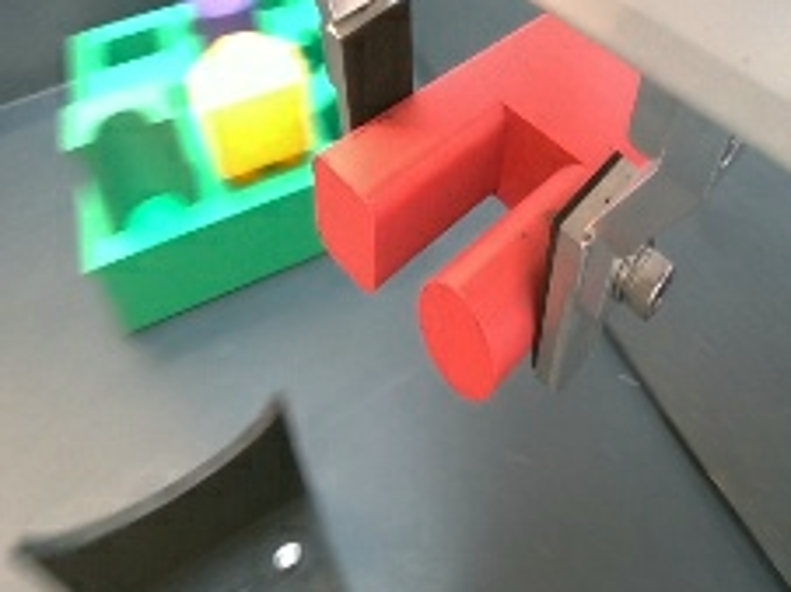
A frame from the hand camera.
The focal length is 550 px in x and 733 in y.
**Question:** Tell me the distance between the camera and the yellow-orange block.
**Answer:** 331 mm

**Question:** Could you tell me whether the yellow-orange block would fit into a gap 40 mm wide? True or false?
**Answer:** False

